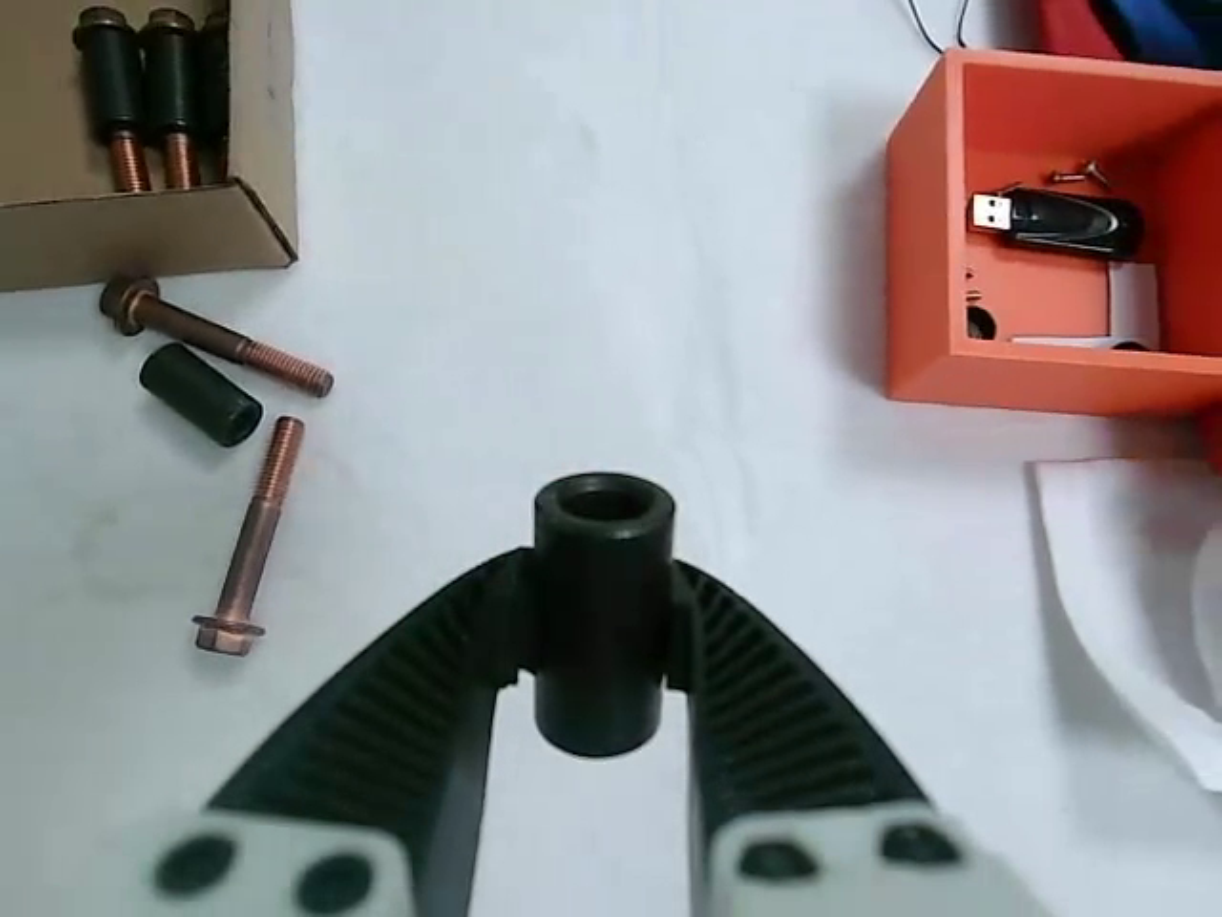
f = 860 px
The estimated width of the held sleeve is 2.0 centimeters.
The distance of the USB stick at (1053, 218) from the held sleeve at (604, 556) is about 25.3 centimeters.
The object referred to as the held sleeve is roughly 4.6 centimeters long.
